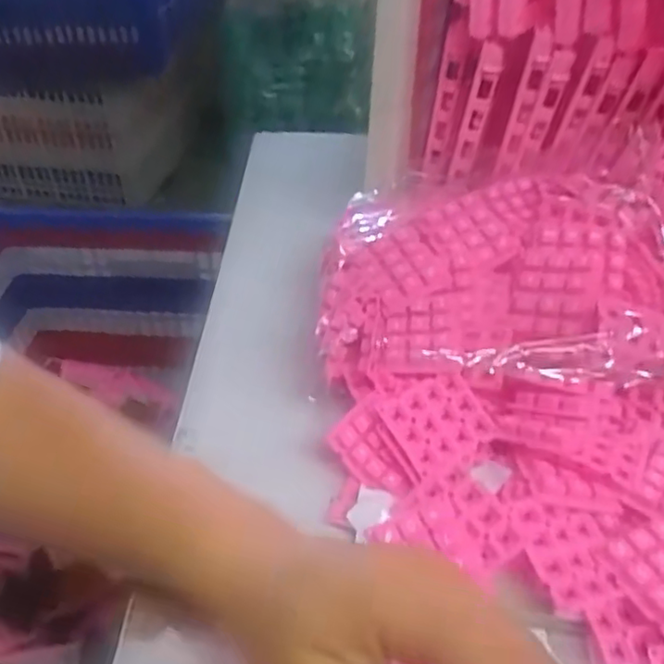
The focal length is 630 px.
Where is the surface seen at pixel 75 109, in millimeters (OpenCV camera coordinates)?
(-722, -623, 1712)

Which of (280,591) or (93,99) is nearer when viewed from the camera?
(280,591)

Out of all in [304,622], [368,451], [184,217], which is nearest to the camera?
[304,622]

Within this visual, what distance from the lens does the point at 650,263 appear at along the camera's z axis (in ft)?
1.463

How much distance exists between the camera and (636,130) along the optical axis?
484 mm

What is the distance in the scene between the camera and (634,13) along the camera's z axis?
44.9 cm

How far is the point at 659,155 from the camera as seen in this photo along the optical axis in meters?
0.494

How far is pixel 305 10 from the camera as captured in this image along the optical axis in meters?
1.807

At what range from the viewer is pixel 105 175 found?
1.880 meters

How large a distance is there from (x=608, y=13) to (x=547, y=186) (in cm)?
12.0

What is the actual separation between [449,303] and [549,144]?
17.9 centimetres

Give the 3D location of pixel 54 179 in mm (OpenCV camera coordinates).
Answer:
(-874, -479, 1904)

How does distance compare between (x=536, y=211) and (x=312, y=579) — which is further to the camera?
(x=536, y=211)

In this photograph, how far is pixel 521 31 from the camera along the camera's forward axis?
1.591 ft

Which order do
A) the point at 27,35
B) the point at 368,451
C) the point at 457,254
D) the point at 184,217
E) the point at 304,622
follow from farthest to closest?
the point at 27,35 → the point at 184,217 → the point at 457,254 → the point at 368,451 → the point at 304,622

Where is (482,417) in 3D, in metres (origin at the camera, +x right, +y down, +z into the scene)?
(0.091, 0.053, 0.400)

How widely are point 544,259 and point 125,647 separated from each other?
0.350m

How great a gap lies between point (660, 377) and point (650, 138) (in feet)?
0.622

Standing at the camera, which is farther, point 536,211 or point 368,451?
point 536,211

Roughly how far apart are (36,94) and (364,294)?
162.3 cm

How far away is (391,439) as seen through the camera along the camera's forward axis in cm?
38.7

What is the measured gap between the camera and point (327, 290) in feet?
1.449

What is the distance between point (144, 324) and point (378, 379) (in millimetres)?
954
